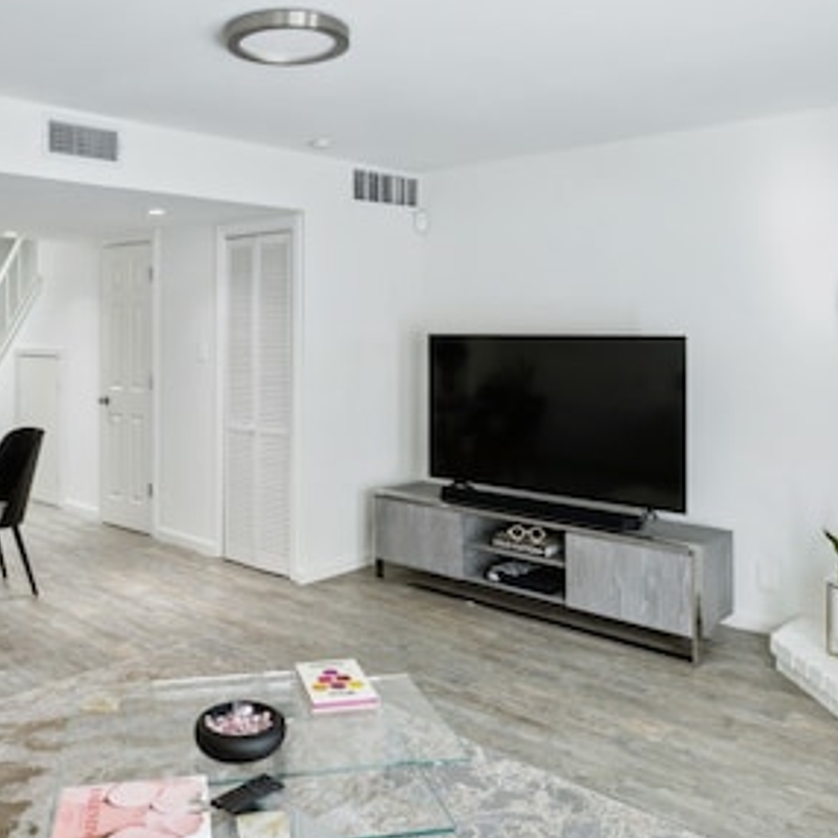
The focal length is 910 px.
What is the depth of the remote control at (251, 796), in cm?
203.7
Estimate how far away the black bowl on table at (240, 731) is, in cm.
219.5
